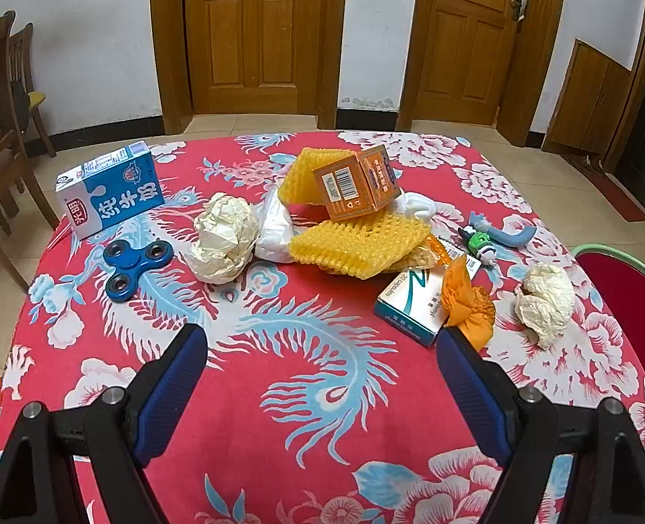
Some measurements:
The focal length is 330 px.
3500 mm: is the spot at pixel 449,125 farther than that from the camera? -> no
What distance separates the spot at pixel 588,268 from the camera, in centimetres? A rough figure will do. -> 36 cm
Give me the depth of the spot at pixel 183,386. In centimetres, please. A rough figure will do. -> 9 cm
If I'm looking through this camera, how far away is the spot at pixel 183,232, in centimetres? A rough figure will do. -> 28 cm
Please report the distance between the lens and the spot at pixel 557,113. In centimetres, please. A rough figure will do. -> 163 cm
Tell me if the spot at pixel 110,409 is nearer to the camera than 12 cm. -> yes
